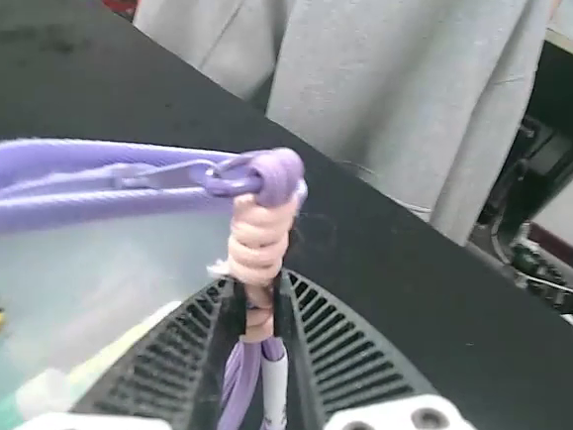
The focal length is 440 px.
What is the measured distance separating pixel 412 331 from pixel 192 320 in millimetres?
271

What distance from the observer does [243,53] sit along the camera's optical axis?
0.65 meters

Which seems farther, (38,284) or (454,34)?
(454,34)

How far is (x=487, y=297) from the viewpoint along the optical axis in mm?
385

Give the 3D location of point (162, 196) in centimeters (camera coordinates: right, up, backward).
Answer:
(-3.6, 0.5, -13.1)

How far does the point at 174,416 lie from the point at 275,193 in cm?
5.9

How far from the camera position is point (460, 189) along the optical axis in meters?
0.62

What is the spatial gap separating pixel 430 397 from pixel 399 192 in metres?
0.57

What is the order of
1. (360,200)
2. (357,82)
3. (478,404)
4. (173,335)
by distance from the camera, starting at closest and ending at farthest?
(173,335), (478,404), (360,200), (357,82)

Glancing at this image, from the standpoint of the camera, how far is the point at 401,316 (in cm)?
35.1

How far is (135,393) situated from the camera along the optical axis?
85mm

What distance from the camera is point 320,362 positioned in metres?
0.10

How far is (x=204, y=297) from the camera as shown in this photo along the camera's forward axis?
0.12 m

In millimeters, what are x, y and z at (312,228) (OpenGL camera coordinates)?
(23, -12, -393)

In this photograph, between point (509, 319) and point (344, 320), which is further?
point (509, 319)

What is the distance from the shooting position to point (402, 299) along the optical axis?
0.36 meters

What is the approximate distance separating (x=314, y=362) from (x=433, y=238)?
0.35m

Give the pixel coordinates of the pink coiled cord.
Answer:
(260, 233)
